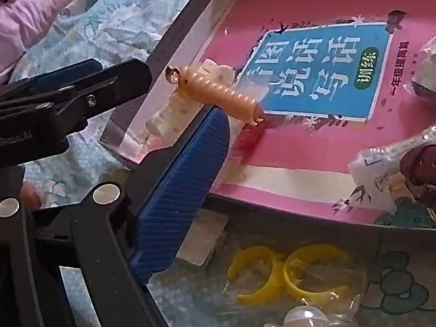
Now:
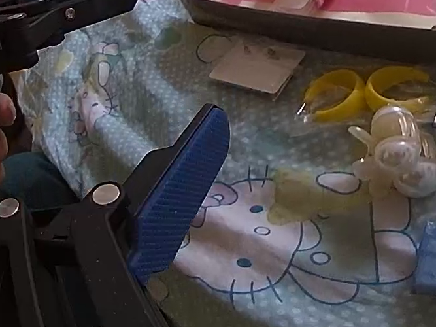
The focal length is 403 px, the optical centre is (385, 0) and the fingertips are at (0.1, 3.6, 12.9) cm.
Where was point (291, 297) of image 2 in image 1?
out of view
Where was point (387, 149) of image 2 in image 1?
out of view
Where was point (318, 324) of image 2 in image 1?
out of view
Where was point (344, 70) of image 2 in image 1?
[264, 248]
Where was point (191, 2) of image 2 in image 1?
[117, 156]
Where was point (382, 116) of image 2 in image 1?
[293, 321]
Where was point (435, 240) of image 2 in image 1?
out of view
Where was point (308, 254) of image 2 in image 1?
out of view
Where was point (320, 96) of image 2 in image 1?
[243, 273]
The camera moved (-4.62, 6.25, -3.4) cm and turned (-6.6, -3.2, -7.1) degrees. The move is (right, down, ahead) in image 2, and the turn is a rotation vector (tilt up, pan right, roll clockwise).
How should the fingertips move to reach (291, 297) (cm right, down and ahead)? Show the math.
Same point in image 1: out of view, so can't triangulate
Depth ~ 14.4 cm
Right of the camera ~ -4.3 cm
Down from the camera ~ 13.7 cm
From the fingertips = (right, down, depth) - fingertips = (-4.3, 13.7, 14.4) - (0.1, 3.6, 12.9) = (-4.4, 10.1, 1.5) cm
Between the fingers? no
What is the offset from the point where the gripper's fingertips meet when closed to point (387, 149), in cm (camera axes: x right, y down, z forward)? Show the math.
Same point in image 1: out of view, so can't triangulate
Depth ~ 16.4 cm
Right of the camera ~ 0.1 cm
Down from the camera ~ 6.4 cm
From the fingertips = (right, down, depth) - fingertips = (0.1, 6.4, 16.4) - (0.1, 3.6, 12.9) = (0.0, 2.8, 3.5) cm
Between the fingers? no
